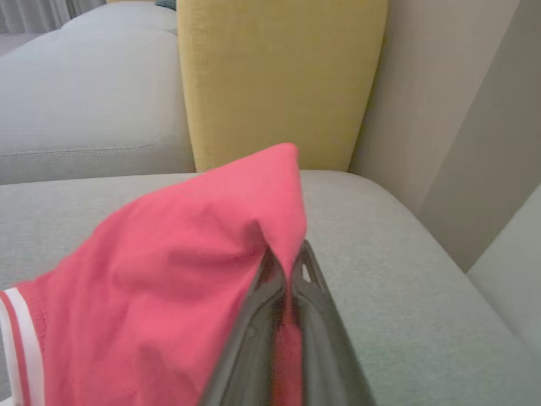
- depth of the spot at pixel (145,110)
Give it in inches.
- 24 inches
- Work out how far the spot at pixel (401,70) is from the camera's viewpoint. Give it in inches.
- 17 inches
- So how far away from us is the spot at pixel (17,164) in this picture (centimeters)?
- 47 centimeters
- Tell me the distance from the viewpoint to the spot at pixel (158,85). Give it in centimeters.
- 73 centimeters
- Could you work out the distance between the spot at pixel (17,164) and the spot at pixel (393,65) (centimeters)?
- 64 centimeters
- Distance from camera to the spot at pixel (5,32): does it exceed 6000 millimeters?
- no
